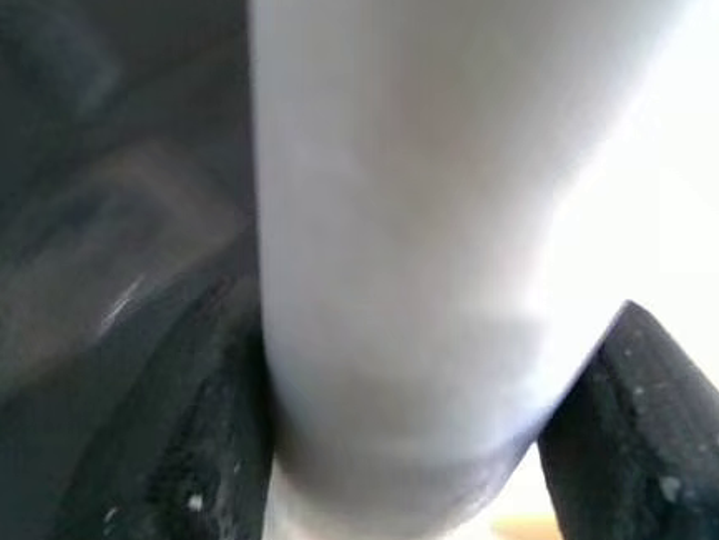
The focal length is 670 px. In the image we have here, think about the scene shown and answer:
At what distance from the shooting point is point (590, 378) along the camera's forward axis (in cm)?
7.1

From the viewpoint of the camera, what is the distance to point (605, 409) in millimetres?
68

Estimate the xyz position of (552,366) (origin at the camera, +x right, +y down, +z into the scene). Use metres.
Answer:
(0.018, 0.009, 0.064)

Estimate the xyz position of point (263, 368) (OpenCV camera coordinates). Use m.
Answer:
(-0.011, 0.011, 0.076)

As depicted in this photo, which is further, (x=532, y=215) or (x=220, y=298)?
(x=220, y=298)

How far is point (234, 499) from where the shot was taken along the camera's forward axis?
6.7 centimetres

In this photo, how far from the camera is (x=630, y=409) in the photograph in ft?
0.215

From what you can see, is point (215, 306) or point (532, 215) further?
point (215, 306)

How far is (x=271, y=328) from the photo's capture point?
68 millimetres

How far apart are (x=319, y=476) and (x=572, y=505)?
28 millimetres

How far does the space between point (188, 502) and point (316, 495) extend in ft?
0.078

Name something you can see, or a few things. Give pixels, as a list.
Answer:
- leg [424,152]

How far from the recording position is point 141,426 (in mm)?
66

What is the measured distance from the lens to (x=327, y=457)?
0.241 feet

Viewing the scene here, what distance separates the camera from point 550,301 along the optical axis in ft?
0.184

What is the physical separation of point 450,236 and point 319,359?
0.019 metres
